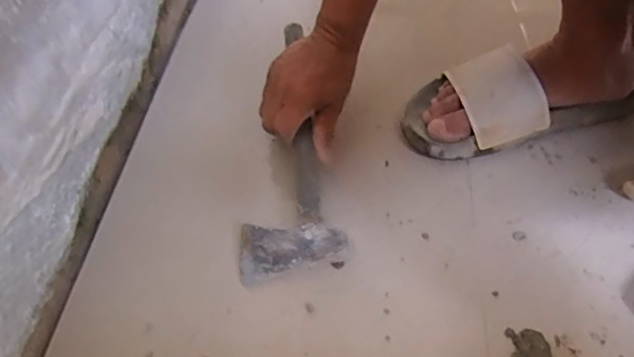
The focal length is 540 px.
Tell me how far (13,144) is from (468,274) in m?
0.362

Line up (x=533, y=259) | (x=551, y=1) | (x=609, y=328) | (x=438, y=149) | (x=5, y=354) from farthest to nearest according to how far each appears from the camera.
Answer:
(x=551, y=1)
(x=438, y=149)
(x=533, y=259)
(x=609, y=328)
(x=5, y=354)

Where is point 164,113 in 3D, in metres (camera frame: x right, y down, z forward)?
(-0.172, -0.073, 0.610)

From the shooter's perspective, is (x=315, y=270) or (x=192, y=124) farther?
(x=192, y=124)

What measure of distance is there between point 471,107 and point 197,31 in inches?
14.59

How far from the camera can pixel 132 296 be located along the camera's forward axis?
46.5 centimetres

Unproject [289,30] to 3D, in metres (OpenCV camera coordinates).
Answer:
(-0.029, -0.157, 0.576)

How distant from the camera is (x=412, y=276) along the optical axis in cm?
46.3

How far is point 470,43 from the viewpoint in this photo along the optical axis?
673 mm

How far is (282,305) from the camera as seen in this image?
45.5 centimetres

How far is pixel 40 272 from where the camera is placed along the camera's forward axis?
1.303ft

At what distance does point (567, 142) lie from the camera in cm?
55.6

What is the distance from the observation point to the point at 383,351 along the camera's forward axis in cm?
42.5

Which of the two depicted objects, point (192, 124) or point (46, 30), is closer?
point (46, 30)

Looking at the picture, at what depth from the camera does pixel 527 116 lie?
1.739ft

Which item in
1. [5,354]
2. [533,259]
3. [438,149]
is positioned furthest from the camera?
[438,149]

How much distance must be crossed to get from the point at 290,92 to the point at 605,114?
0.328m

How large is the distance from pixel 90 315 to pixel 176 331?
0.075 metres

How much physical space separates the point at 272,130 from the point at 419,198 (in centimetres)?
15.5

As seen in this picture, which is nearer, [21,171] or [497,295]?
[21,171]

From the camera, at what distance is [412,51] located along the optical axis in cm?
65.4

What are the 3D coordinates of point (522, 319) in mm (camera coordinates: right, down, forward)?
(166, 114, 436)

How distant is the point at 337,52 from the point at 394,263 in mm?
197
